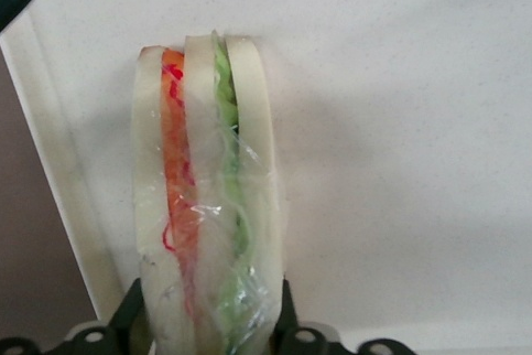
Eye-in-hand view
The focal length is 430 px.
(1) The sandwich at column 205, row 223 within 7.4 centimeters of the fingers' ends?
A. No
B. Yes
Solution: B
